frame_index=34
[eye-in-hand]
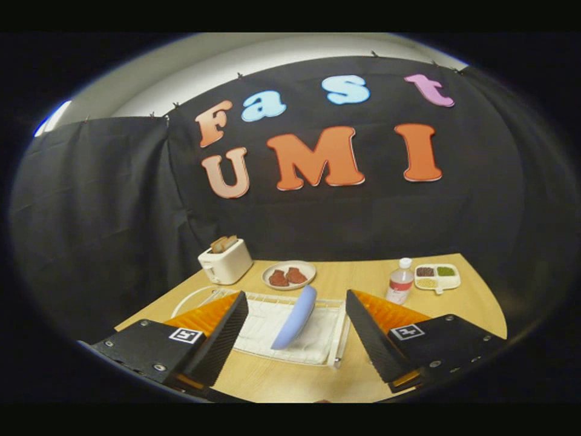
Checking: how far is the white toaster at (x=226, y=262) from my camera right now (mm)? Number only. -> 666
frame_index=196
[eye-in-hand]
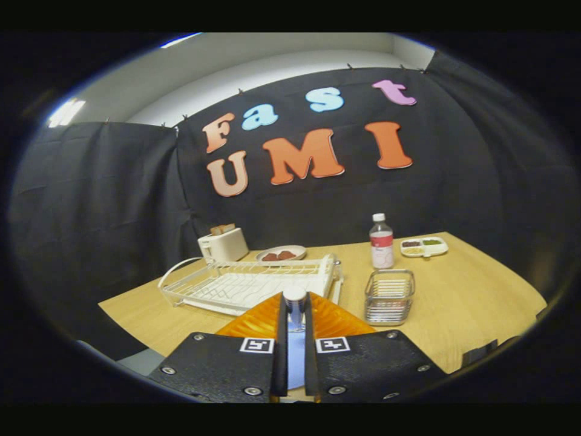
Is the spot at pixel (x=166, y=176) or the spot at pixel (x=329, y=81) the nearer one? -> spot at pixel (x=329, y=81)
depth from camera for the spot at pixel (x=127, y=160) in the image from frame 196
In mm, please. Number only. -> 836
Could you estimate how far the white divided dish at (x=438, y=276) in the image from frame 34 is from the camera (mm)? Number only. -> 485
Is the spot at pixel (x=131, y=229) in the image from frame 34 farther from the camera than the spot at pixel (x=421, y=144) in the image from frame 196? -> yes
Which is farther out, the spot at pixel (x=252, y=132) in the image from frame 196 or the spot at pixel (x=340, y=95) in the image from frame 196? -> spot at pixel (x=252, y=132) in the image from frame 196
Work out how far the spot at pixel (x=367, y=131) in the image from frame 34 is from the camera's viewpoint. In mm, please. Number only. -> 575
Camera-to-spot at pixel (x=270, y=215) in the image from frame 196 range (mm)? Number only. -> 912
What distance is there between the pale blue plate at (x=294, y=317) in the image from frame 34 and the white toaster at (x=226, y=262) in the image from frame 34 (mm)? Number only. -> 470
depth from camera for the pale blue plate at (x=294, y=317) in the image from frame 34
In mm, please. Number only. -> 259
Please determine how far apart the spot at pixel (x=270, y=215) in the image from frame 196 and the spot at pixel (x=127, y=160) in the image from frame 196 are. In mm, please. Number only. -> 969
